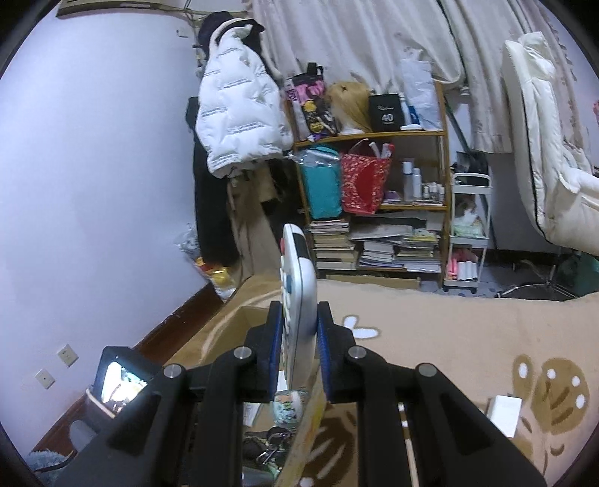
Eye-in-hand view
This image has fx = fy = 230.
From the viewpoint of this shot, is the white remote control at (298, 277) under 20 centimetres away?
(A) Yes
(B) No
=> (A) Yes
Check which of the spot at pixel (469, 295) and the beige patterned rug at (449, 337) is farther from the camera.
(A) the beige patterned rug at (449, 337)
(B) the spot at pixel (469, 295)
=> (B) the spot at pixel (469, 295)
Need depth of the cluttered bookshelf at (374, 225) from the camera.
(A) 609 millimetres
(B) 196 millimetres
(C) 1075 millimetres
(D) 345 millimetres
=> (C) 1075 millimetres
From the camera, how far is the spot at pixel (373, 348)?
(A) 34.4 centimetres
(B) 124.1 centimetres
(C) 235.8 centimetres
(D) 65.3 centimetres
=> (A) 34.4 centimetres
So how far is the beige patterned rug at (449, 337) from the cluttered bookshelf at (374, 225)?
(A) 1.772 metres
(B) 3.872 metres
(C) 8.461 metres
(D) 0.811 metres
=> (D) 0.811 metres
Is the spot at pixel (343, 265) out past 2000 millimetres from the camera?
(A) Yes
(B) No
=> (B) No
